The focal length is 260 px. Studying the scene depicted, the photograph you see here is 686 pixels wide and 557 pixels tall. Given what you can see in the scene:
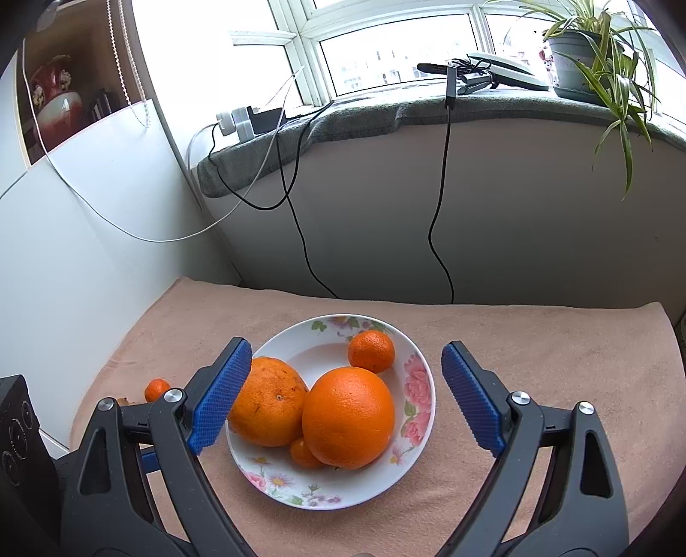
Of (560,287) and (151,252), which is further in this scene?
(151,252)

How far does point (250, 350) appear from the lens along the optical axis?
0.112 meters

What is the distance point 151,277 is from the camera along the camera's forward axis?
1.416 feet

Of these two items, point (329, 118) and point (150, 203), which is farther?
point (150, 203)

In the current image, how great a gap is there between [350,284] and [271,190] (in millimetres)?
221

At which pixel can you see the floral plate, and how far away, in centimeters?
(422, 411), 16.4 centimeters

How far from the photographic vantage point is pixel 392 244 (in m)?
0.403

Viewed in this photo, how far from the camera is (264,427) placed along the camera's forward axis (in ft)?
0.512

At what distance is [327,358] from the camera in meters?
0.245

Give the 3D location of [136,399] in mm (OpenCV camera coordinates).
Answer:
(-302, 187, 259)

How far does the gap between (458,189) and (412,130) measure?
97 millimetres

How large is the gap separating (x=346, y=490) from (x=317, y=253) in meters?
0.388

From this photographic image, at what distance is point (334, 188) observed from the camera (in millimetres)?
377

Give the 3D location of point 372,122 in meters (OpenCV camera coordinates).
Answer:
(0.036, -0.190, 0.298)

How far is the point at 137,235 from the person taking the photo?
396 millimetres

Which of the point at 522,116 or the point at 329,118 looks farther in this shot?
the point at 329,118

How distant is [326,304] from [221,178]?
0.330 meters

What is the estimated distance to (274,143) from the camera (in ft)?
1.192
